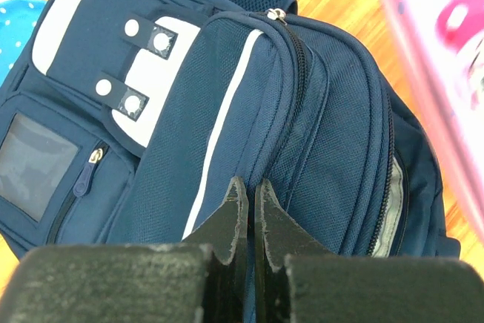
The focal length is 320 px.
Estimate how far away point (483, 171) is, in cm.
15.1
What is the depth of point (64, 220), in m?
0.27
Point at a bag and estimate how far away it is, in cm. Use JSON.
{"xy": [178, 88], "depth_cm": 16.9}
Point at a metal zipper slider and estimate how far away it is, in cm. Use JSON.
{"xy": [84, 181], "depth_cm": 26.7}
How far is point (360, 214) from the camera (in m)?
0.13
